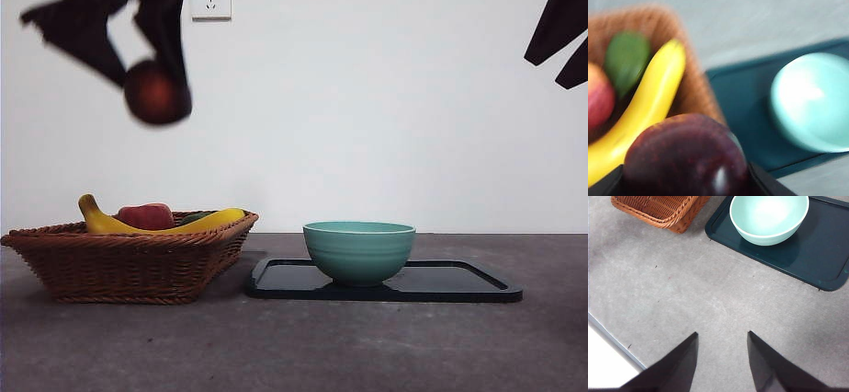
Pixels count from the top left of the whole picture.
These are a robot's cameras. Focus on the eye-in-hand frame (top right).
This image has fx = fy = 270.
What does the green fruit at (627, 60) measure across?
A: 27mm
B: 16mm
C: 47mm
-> C
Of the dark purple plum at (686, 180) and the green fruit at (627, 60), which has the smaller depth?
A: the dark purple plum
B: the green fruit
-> A
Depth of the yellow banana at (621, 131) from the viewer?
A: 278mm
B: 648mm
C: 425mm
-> A
